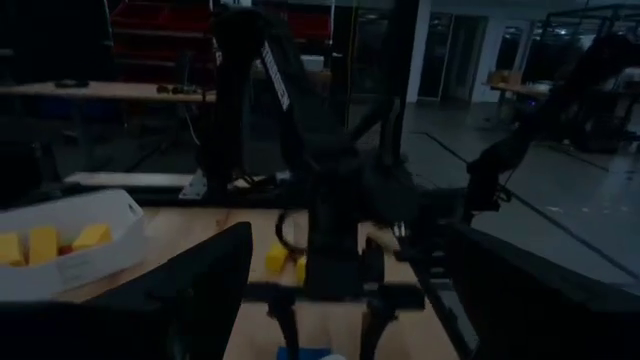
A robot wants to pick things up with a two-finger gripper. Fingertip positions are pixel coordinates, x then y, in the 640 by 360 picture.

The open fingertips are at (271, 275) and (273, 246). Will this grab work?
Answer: Yes

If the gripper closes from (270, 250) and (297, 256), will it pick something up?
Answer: Yes

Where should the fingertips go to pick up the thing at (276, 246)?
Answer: [[259, 257], [296, 262]]

